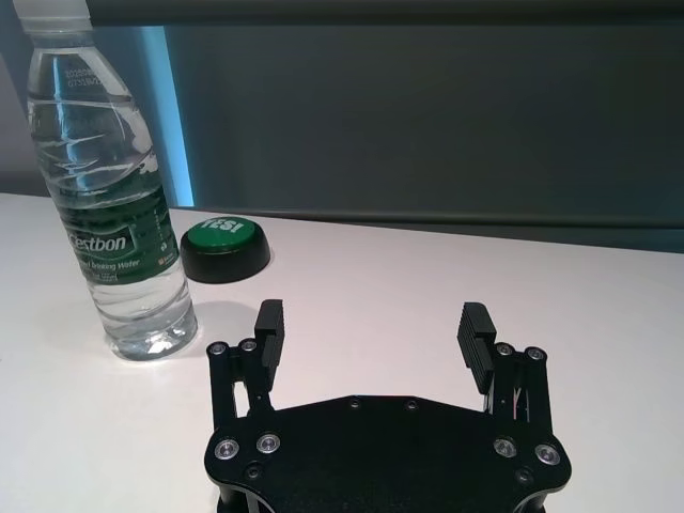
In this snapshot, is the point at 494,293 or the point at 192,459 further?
the point at 494,293

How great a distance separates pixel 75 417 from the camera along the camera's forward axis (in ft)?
0.860

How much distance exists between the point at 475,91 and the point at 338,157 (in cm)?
25.0

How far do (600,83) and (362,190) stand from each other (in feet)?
1.335

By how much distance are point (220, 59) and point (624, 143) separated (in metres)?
0.671

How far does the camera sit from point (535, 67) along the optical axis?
0.623m

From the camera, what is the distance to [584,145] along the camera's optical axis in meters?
0.680

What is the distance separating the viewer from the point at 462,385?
0.283m

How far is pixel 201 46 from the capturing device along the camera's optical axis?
0.690 metres

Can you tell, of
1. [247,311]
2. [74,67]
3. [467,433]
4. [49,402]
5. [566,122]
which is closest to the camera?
[467,433]

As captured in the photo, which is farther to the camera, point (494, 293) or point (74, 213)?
point (494, 293)

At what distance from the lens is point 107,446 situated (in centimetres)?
24.5

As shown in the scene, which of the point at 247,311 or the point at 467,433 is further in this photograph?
the point at 247,311

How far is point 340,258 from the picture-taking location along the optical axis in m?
0.431

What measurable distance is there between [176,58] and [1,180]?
33.5cm

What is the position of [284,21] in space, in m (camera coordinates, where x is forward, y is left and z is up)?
(0.623, 0.089, 0.356)

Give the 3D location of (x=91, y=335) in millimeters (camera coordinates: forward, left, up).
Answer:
(330, 200, -58)

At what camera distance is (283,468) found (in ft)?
0.319

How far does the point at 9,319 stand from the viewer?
0.348m

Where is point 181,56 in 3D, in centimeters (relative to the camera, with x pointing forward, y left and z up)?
(70.5, 27.6, 34.6)

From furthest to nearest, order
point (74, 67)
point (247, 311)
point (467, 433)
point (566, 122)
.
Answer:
point (566, 122) → point (247, 311) → point (74, 67) → point (467, 433)

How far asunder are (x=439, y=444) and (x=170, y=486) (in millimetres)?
184

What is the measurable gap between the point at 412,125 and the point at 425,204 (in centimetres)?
14.8
